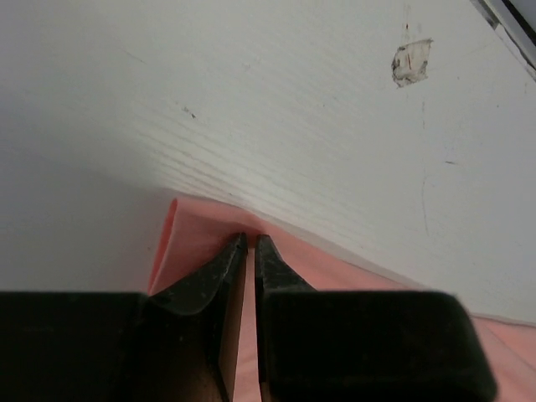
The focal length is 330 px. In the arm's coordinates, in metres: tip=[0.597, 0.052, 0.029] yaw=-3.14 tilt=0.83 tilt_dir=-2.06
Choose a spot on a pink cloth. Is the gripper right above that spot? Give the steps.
Pink cloth: at (199, 226)
Spot straight below the gripper: (244, 238)
Gap right in the picture ≈ -0.021 m
Gap up in the picture ≈ 0.008 m
Picture right, in the arm's axes = (cos(yaw), sin(yaw)) = (cos(-3.14), sin(-3.14)) = (-1.000, -0.002)
Picture up, in the arm's axes = (-sin(yaw), cos(yaw)) = (0.002, -1.000)
Move = gap right * picture right + gap up * picture up = -0.021 * (-1.000, -0.002) + 0.008 * (0.002, -1.000) = (0.021, -0.008) m
New position = tip + move = (0.597, 0.052) + (0.021, -0.008) = (0.618, 0.044) m
Length of the move = sqrt(0.021^2 + (-0.008)^2) = 0.022 m
Lined up (within 0.02 m)? 0.022 >= 0.02, so no
